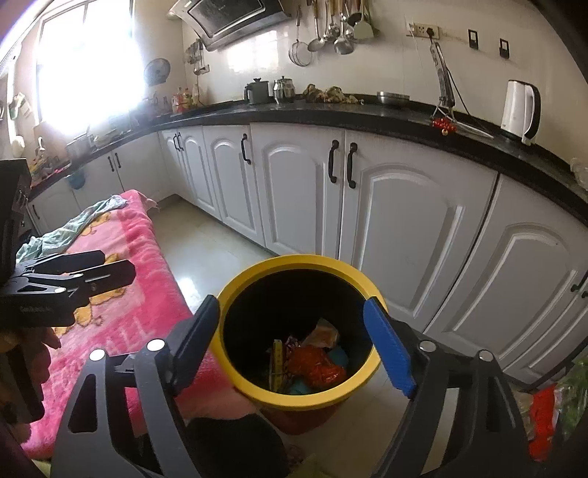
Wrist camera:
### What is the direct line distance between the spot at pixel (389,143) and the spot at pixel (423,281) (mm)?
Approximately 394 mm.

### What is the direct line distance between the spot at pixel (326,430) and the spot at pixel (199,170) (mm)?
Approximately 1402 mm.

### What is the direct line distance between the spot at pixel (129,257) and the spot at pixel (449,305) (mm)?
Approximately 822 mm.

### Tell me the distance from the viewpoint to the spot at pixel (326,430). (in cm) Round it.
Approximately 51 cm.

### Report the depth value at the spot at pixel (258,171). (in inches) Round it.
Approximately 33 in.

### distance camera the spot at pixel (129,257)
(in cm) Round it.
Approximately 37 cm.

